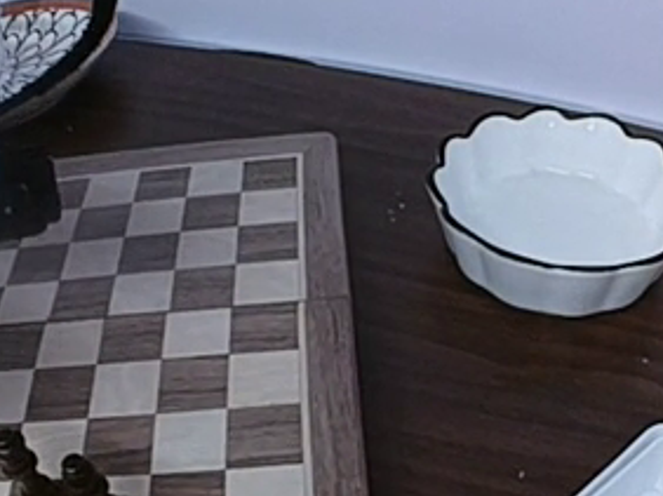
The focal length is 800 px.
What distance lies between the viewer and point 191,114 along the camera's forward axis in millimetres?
551

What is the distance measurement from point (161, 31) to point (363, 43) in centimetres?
18.9

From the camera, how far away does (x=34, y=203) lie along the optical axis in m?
0.26

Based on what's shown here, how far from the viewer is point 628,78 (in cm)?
52.8

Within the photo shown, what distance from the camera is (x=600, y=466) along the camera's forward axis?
0.32 m

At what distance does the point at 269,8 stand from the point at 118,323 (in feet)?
1.12

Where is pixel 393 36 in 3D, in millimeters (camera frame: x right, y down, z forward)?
(44, -160, 587)

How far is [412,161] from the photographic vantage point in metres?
0.49

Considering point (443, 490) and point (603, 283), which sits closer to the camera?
point (443, 490)

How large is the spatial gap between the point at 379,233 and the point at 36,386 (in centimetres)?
20.1

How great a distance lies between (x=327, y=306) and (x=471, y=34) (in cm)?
28.6

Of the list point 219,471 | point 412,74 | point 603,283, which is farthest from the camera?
point 412,74

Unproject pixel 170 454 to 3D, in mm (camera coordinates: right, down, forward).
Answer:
(-65, 81, 308)

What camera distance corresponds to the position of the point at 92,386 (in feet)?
1.10

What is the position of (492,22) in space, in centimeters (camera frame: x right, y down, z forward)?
(11.2, -16.2, 54.7)

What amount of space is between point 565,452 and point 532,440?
1.5cm

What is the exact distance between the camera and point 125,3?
0.67 m

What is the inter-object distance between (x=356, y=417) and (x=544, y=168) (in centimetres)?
21.0

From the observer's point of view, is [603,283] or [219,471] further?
[603,283]

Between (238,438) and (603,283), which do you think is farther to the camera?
(603,283)

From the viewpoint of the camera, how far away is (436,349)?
14.71 inches

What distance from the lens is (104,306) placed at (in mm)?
373

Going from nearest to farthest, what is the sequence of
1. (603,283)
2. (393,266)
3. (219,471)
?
(219,471), (603,283), (393,266)
